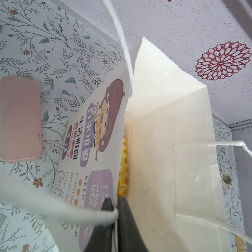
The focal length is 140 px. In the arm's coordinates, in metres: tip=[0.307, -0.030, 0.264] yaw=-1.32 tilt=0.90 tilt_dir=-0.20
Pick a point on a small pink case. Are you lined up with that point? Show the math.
Small pink case: at (20, 119)
Where the gripper would land if lowered straight down: (57, 185)
Offset right in the image ≈ -0.086 m
Offset up in the image ≈ 0.119 m
Image right, in the arm's axes = (cos(yaw), sin(yaw)) = (cos(-1.32), sin(-1.32)) = (0.248, -0.969)
Image up, in the arm's axes = (-sin(yaw), cos(yaw)) = (0.969, 0.248)
Move = offset right × image right + offset up × image up = -0.086 × (0.248, -0.969) + 0.119 × (0.969, 0.248) = (0.094, 0.113) m
Target = tip + move = (0.307, -0.030) + (0.094, 0.113) = (0.401, 0.083) m
Length of the move = √(0.094² + 0.113²) = 0.147 m
Lined up (within 0.02 m)? 0.147 ≥ 0.02, so no
